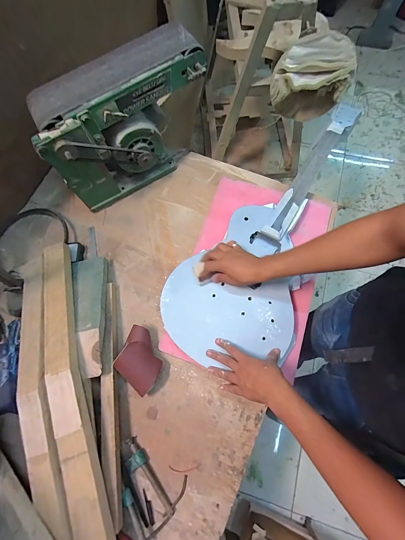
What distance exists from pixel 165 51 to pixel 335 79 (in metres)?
0.543

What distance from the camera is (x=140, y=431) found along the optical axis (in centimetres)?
55.3

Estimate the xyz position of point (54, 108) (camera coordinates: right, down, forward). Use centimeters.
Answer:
(-31.6, -34.6, 50.9)

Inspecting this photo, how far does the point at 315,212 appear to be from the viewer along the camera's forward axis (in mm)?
678

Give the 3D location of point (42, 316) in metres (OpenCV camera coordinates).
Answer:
(-0.372, 0.107, 0.552)

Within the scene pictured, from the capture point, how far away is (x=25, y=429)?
1.576 ft

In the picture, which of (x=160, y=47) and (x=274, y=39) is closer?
(x=160, y=47)

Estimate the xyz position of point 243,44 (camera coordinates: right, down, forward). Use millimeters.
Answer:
(170, -928, 977)

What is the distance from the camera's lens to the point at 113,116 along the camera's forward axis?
1.784ft

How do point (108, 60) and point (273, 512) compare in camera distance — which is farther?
point (273, 512)

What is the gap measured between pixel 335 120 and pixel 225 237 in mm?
543

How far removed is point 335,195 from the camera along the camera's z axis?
5.010ft

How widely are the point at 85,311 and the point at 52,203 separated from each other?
40.2 centimetres

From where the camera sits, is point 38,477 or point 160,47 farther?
point 160,47

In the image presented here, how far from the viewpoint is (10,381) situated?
0.569 m

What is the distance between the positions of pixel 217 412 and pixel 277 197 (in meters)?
0.598

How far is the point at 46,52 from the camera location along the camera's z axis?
734mm

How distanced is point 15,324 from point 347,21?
9.206ft

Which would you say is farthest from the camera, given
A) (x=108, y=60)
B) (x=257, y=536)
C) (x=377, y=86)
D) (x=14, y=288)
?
(x=377, y=86)

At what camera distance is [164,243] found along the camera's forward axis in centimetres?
69.0

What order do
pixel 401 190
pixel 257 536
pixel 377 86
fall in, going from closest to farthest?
pixel 257 536 < pixel 401 190 < pixel 377 86

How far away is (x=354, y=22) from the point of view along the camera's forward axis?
1784 mm

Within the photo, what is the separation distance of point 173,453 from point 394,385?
465 millimetres
